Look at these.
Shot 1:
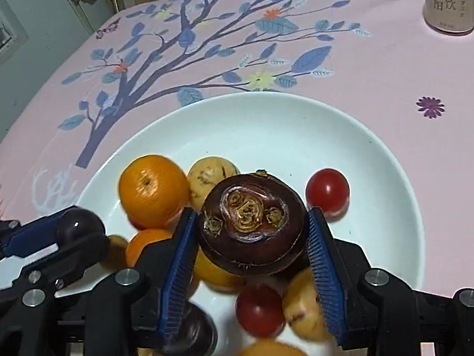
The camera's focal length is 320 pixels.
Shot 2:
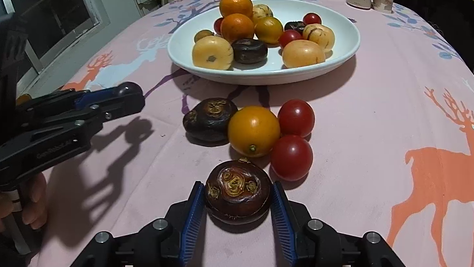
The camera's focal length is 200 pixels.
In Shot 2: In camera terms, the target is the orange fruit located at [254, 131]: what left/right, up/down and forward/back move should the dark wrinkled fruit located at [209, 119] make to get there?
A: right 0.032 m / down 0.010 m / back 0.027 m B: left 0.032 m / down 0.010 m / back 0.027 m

A: right 0.032 m / down 0.010 m / back 0.027 m

